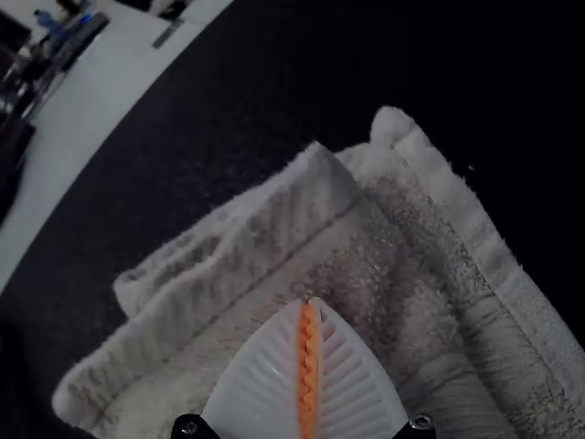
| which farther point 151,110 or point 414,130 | Point 151,110. |
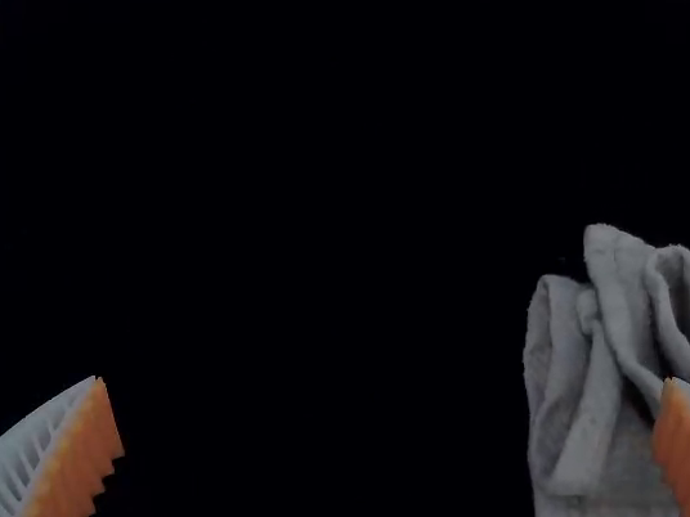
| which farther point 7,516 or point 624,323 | Point 624,323. |
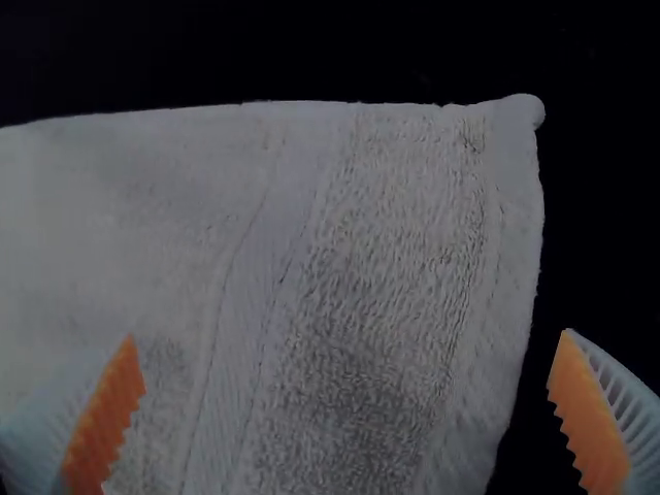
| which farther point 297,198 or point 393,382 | Point 297,198. |
